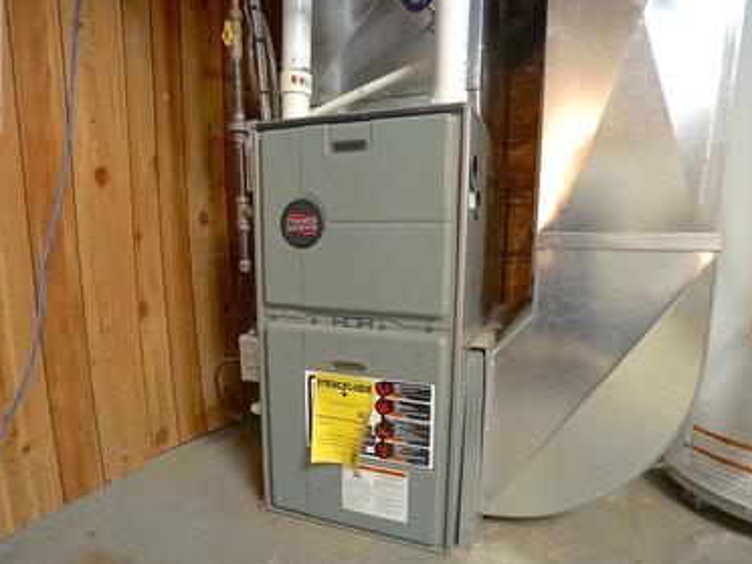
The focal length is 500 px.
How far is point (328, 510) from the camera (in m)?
1.113
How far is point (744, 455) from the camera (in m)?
1.066
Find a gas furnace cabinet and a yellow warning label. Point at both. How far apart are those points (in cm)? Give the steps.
Gas furnace cabinet: pixel (372, 310), depth ≈ 98.3 cm
Yellow warning label: pixel (340, 417), depth ≈ 104.4 cm
Offset in the image plane ≈ 23.3 cm
Depth offset = 104.4 - 98.3 = 6.1 cm
Total distance = √(offset in the image plane² + depth offset²) = √(23.3² + 6.1²) = 24.1 cm
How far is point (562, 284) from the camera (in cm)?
100.0
